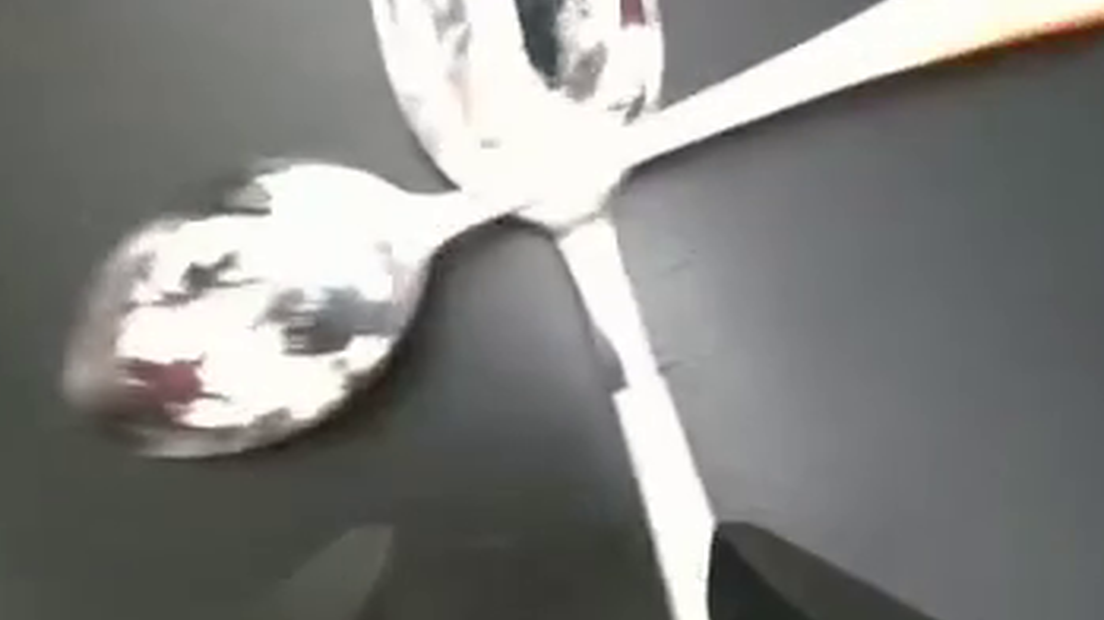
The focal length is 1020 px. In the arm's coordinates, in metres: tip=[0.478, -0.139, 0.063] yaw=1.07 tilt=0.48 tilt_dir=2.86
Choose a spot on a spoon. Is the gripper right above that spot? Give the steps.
Spoon: pixel (248, 305)
Where the gripper would land: (558, 544)
Error right in the picture ≈ -0.048 m
Error up in the picture ≈ 0.038 m
Picture right, in the arm's axes = (cos(yaw), sin(yaw)) = (cos(1.07), sin(1.07)) = (0.480, 0.877)
Picture up, in the arm's axes = (-sin(yaw), cos(yaw)) = (-0.877, 0.480)
Move = error right × picture right + error up × picture up = -0.048 × (0.480, 0.877) + 0.038 × (-0.877, 0.480) = (-0.056, -0.024) m
Goal = tip + move = (0.478, -0.139) + (-0.056, -0.024) = (0.422, -0.163) m
Length of the move = √((-0.056)² + (-0.024)²) = 0.061 m
Lined up (within 0.02 m)? 0.061 ≥ 0.02, so no
